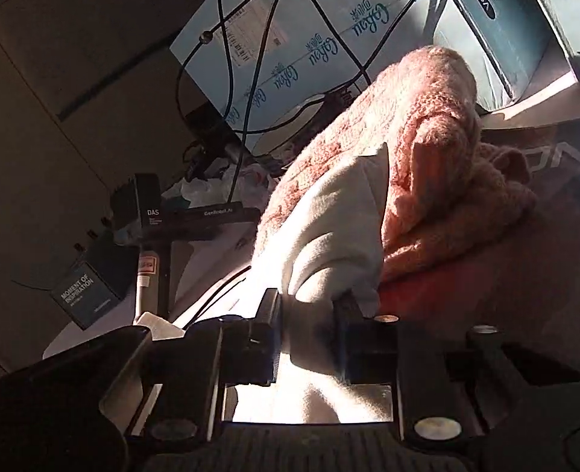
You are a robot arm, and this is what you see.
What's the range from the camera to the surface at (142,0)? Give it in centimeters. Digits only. 196.9
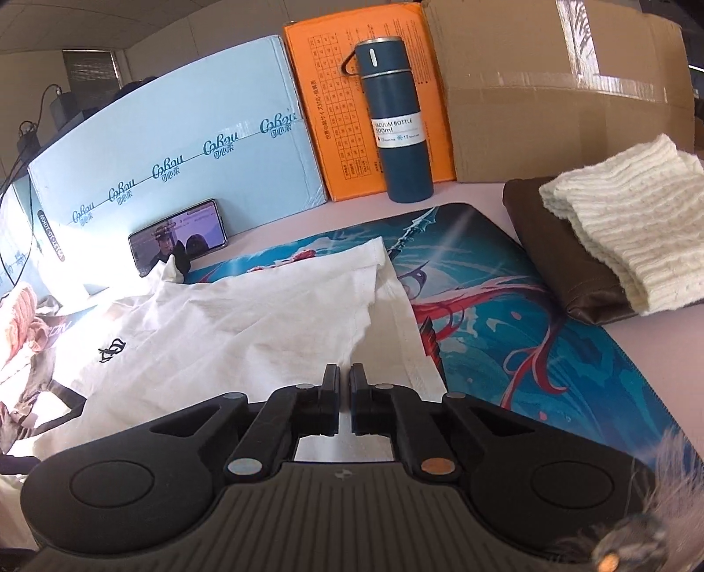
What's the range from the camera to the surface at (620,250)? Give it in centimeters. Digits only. 15.4
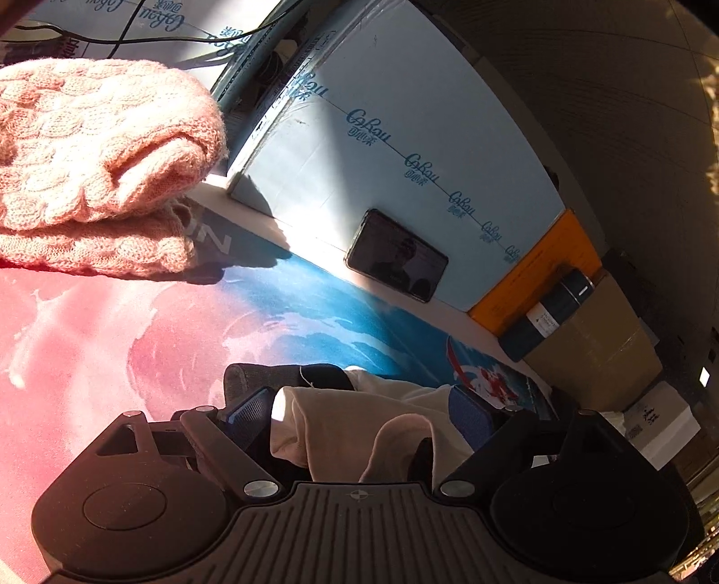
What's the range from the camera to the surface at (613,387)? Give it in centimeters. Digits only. 68.0
